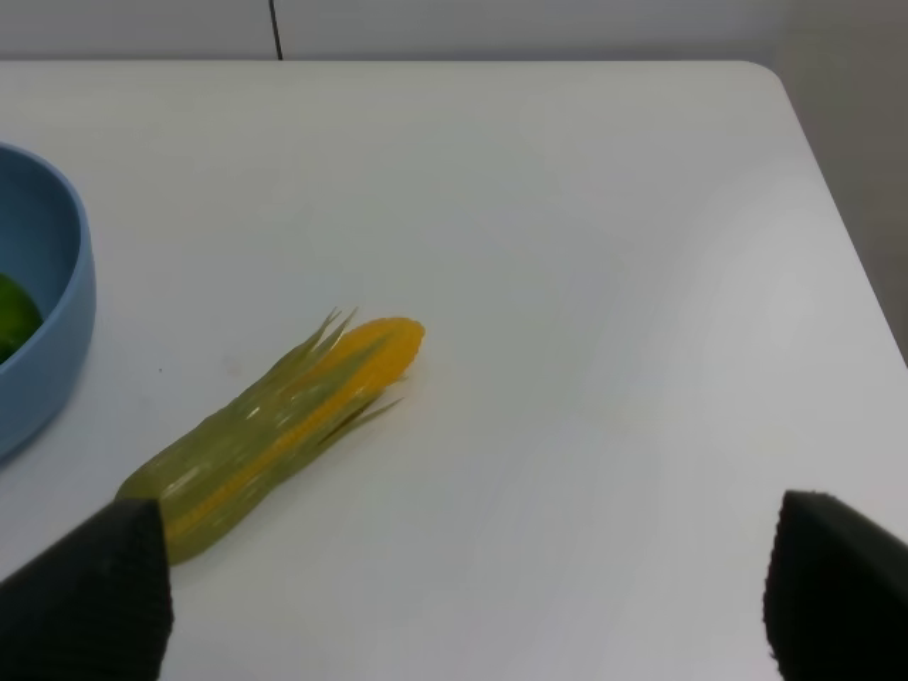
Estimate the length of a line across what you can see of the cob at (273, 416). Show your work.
Actual size ≈ 4.7 cm
Opposite edges: (250, 388), (309, 462)
Size in pixels = sqrt((309 - 250)^2 + (462 - 388)^2) = 95 px
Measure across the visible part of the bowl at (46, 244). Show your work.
Actual size ≈ 13.1 cm
Opposite edges: (47, 163), (47, 422)
Size in pixels = 422 - 163 = 259 px
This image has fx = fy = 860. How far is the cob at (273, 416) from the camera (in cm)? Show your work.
Distance = focal length * actual size / size in pixels = 860 * 4.7 / 95 = 42.5 cm
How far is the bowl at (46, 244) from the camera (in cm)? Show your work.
Distance = focal length * actual size / size in pixels = 860 * 13.1 / 259 = 43.5 cm
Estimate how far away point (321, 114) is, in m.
0.645
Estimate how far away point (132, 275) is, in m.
0.532
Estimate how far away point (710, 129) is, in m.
0.645
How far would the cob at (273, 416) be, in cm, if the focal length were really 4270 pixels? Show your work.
Distance = focal length * actual size / size in pixels = 4270 * 4.7 / 95 = 211.3 cm
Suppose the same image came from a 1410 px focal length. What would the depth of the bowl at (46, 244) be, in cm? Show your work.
Distance = focal length * actual size / size in pixels = 1410 * 13.1 / 259 = 71.3 cm
